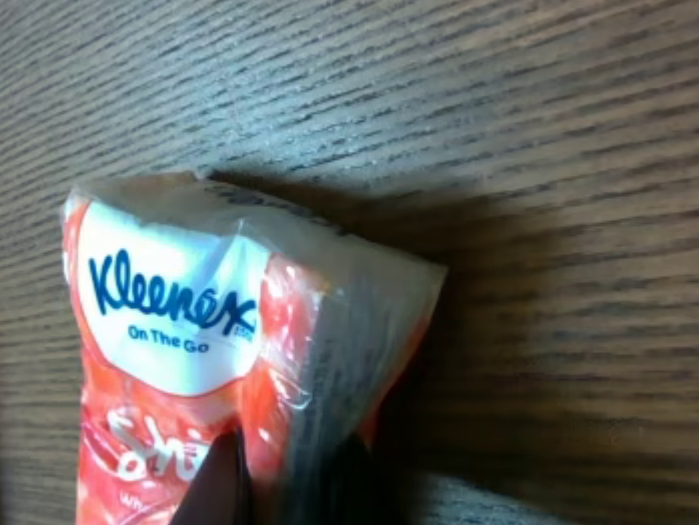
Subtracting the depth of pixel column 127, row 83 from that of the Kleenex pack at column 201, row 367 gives -3.0cm.
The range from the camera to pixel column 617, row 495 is 8.7cm.
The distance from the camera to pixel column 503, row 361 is 9.1cm.
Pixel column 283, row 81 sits 10.0cm from the camera.
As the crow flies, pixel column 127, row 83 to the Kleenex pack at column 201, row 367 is 6.1cm.
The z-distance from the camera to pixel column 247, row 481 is 7.9cm.
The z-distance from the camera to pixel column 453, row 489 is 10.0cm.
